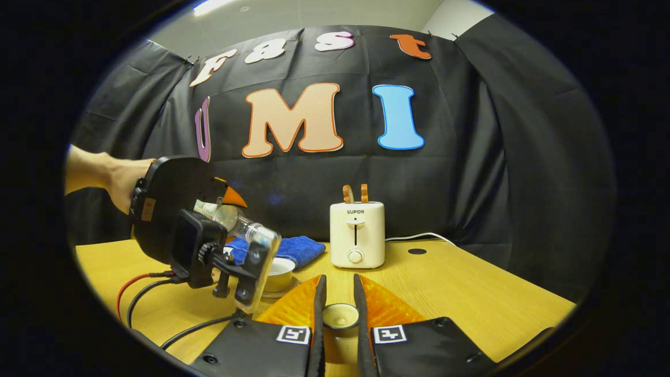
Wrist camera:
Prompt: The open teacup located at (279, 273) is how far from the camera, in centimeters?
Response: ~25.8 cm.

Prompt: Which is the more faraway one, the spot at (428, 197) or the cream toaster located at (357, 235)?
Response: The spot at (428, 197).

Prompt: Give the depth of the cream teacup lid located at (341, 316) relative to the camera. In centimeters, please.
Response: ~9.4 cm.

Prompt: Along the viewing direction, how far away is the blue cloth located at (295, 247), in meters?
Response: ~0.456 m.

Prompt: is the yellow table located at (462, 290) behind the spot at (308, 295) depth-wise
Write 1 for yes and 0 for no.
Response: 1

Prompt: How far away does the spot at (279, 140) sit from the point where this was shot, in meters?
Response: ~0.639 m.

